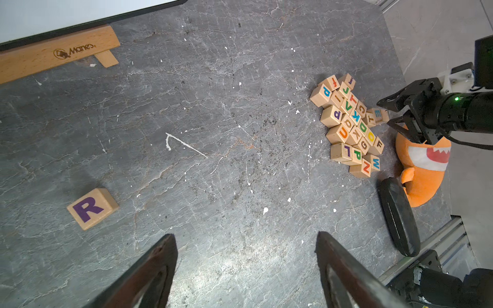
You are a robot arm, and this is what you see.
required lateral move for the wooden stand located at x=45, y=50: left
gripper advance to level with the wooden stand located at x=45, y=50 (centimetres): 13
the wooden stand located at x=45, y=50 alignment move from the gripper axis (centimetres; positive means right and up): (-20, 9)
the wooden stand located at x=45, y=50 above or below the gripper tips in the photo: above
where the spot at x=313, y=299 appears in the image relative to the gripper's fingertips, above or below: below
